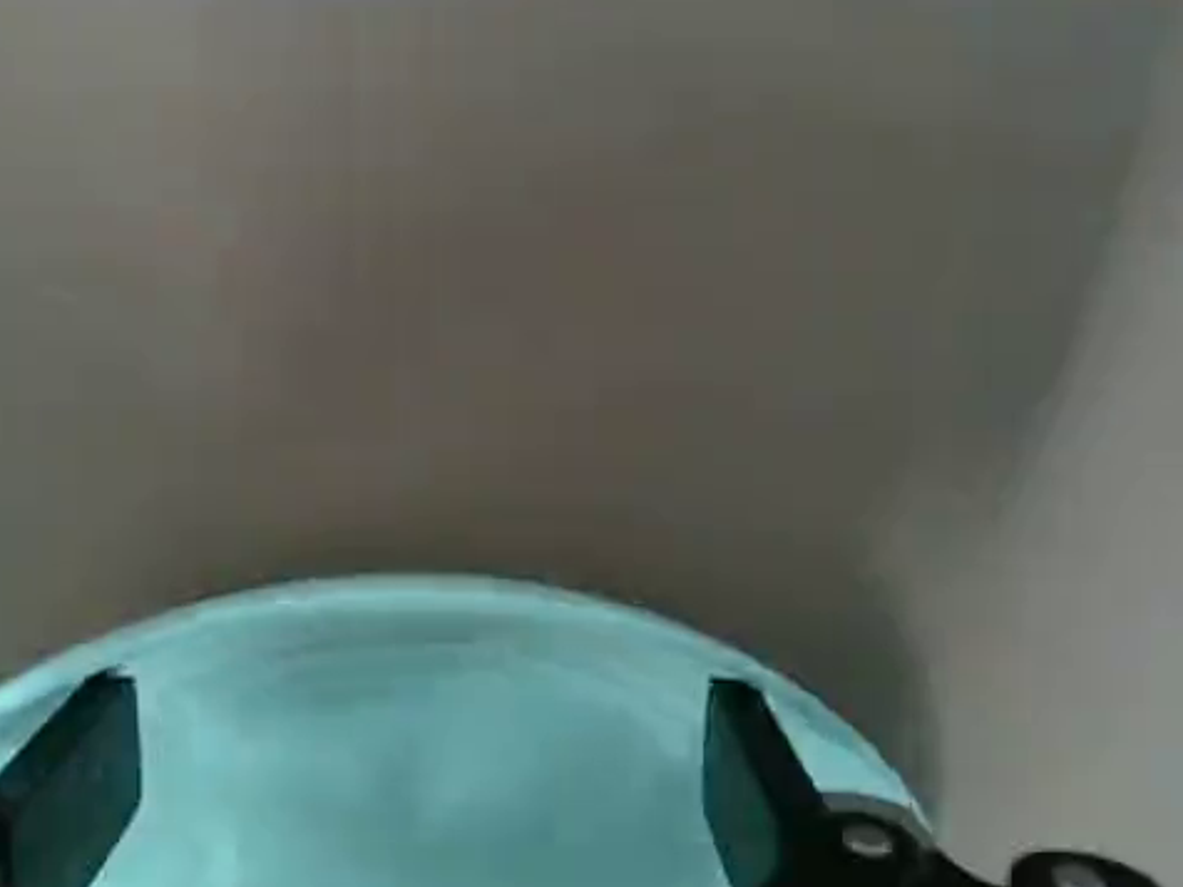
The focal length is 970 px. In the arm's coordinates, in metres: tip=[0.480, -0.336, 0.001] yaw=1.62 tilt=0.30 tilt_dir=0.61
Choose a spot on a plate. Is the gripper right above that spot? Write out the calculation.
Plate: at (426, 724)
Where the gripper would land: (428, 691)
Offset right in the picture: about -0.001 m
Offset up in the picture: about -0.005 m
Picture right, in the arm's axes = (cos(yaw), sin(yaw)) = (cos(1.62), sin(1.62)) = (-0.049, 0.999)
Picture up, in the arm's axes = (-sin(yaw), cos(yaw)) = (-0.999, -0.049)
Move = offset right * picture right + offset up * picture up = -0.001 * (-0.049, 0.999) + (-0.005) * (-0.999, -0.049) = (0.005, -0.001) m
Target = tip + move = (0.480, -0.336) + (0.005, -0.001) = (0.485, -0.337) m
Distance to move = sqrt(0.005^2 + (-0.001)^2) = 0.005 m
Lined up (within 0.02 m)? 0.005 < 0.02, so yes
